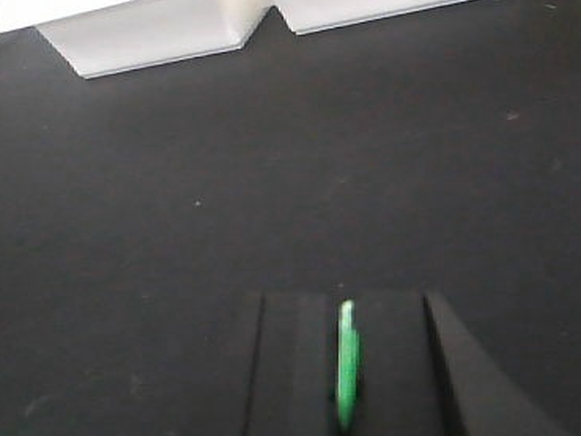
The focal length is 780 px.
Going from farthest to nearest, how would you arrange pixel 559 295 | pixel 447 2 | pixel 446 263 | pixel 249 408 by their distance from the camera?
pixel 447 2, pixel 446 263, pixel 559 295, pixel 249 408

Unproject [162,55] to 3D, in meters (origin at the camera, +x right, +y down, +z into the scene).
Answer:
(-0.076, -0.097, 0.467)

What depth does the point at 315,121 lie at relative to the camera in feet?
1.14

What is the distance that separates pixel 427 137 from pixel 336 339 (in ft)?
0.70

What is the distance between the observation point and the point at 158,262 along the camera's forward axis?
1.041 feet

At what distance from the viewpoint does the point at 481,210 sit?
10.19 inches

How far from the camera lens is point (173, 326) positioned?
0.932 feet

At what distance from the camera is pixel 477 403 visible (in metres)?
0.08

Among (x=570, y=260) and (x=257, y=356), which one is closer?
(x=257, y=356)

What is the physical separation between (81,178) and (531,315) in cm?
25.7

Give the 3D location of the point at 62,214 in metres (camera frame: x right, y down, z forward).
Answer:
(-0.108, -0.002, 0.382)

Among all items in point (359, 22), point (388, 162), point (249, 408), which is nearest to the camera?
point (249, 408)

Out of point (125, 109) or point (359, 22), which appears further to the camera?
point (125, 109)

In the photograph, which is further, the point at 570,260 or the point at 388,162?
the point at 388,162

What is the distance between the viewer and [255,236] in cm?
30.3

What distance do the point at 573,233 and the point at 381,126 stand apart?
10.9 centimetres

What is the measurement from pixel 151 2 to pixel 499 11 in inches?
7.59

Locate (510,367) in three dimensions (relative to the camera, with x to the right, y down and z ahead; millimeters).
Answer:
(59, 40, 209)

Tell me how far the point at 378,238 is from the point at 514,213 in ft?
0.16

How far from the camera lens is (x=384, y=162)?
0.993 feet

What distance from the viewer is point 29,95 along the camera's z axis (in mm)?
531

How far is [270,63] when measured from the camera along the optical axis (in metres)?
0.41

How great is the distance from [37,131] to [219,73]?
0.12m
